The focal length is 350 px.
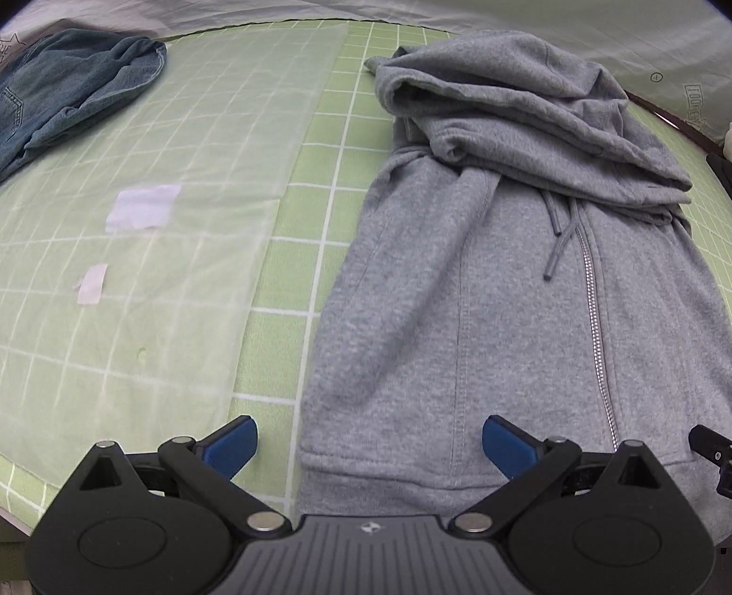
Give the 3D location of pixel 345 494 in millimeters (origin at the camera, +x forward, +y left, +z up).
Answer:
(123, 8, -77)

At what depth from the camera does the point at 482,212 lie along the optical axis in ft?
0.661

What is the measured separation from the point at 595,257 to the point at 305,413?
0.213 m

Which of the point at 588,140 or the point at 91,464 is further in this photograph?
the point at 588,140

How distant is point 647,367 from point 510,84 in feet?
0.770

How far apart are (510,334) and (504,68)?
209 mm

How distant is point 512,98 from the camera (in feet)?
0.688

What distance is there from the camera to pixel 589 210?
228 millimetres

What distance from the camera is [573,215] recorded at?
0.730 feet

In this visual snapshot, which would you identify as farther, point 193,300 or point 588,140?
point 588,140

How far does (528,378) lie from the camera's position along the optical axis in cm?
16.4

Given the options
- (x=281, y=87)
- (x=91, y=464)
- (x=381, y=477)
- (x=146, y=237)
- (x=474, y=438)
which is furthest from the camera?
(x=281, y=87)

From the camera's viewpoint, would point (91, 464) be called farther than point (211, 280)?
No

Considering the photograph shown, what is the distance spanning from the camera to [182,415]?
0.147m

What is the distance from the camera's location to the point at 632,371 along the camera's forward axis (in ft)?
0.566

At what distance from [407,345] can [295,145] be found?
0.582 ft

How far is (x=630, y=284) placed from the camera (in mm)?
201

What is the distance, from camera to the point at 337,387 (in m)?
0.138

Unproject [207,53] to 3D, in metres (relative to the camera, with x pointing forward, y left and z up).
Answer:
(0.353, 0.210, 0.336)

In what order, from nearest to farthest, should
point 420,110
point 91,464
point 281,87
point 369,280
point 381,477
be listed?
point 91,464 < point 381,477 < point 369,280 < point 420,110 < point 281,87

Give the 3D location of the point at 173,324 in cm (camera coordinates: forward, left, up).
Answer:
(17.0, 10.4, -1.2)

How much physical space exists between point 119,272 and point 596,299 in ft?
1.002

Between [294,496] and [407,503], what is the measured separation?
0.050m
